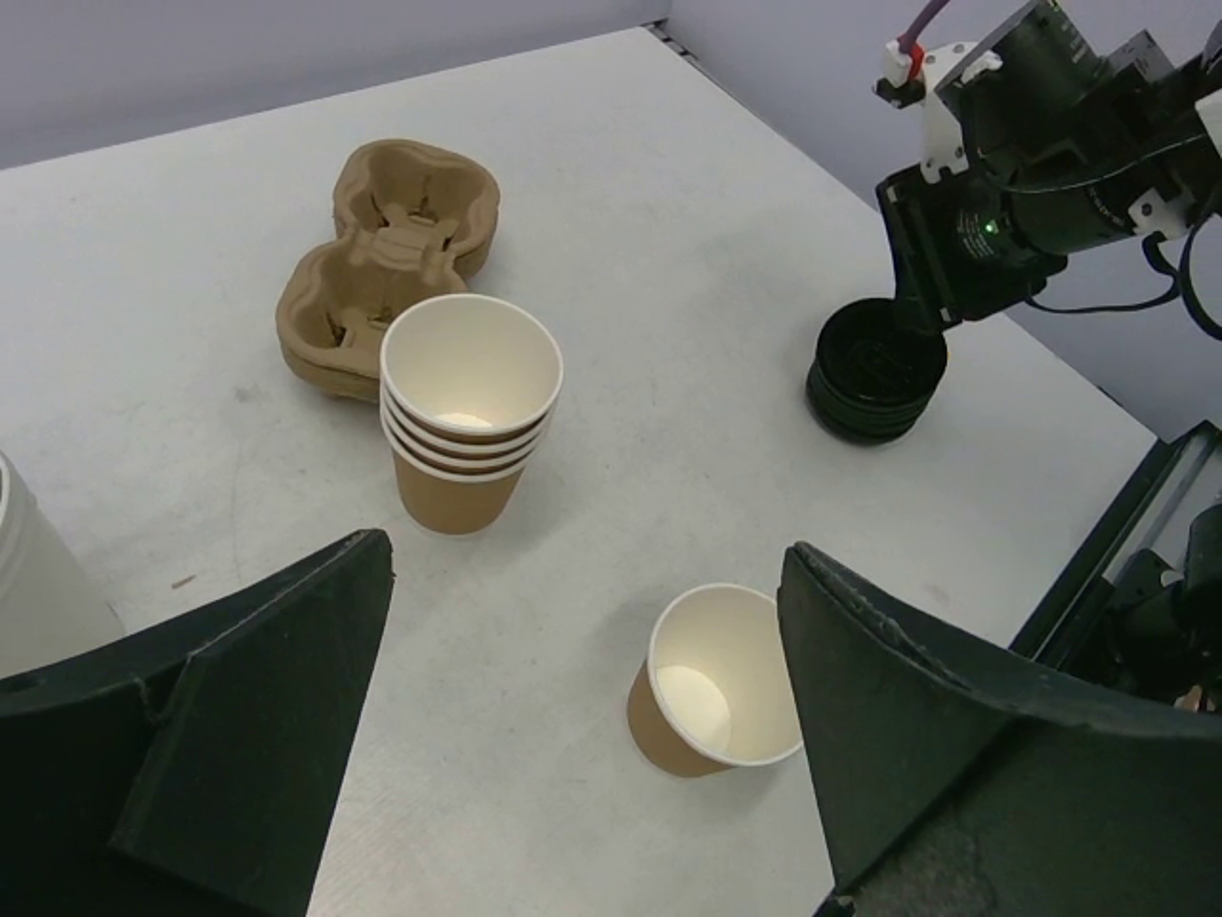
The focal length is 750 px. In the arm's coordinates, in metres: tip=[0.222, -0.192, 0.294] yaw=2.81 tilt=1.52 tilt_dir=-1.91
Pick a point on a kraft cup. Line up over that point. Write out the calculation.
Kraft cup: at (711, 698)
Spot straight below the gripper: (458, 824)
Error right in the image ≈ 0.136 m
Error up in the image ≈ 0.076 m
Image right, in the arm's axes = (cos(yaw), sin(yaw)) = (cos(2.81), sin(2.81)) = (-0.946, 0.326)
Image up, in the arm's axes = (-sin(yaw), cos(yaw)) = (-0.326, -0.946)
Move = error right · image right + error up · image up = 0.136 · (-0.946, 0.326) + 0.076 · (-0.326, -0.946) = (-0.153, -0.028) m
Target = tip + move = (0.222, -0.192) + (-0.153, -0.028) = (0.069, -0.220) m
Distance to move = √((-0.153)² + (-0.028)²) = 0.156 m
Lined up before the move (within 0.02 m)? 0.156 ≥ 0.02, so no
